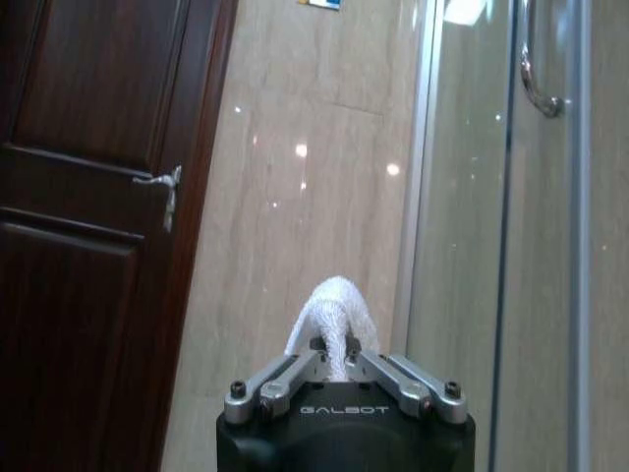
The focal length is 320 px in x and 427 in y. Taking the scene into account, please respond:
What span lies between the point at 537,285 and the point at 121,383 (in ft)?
3.09

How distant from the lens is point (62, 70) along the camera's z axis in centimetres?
93.6

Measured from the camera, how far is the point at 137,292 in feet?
2.84

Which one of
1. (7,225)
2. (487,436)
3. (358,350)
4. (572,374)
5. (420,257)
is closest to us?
(358,350)

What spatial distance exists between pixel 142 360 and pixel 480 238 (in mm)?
839

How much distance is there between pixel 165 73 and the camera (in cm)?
94.4

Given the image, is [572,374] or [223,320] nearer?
[572,374]

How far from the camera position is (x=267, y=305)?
2.545 ft

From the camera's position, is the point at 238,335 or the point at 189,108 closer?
the point at 238,335

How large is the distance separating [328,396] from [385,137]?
0.77m

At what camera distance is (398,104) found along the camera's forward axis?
85.0 centimetres

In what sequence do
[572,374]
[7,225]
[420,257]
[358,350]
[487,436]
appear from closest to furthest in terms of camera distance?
[358,350]
[572,374]
[487,436]
[420,257]
[7,225]

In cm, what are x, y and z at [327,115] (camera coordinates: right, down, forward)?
(2.7, -25.1, 84.0)

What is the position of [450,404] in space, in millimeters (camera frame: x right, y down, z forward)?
(52, 48, 124)

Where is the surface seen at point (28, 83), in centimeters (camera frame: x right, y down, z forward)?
(-84.5, -34.9, 92.7)

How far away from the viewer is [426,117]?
2.649ft

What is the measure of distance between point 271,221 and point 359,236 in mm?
222

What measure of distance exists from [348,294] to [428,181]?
62.0 cm

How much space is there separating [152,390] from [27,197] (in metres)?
0.59

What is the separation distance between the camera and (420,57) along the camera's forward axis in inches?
33.72

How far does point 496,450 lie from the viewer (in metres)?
0.37

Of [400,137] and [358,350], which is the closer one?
[358,350]

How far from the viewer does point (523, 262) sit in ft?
1.27
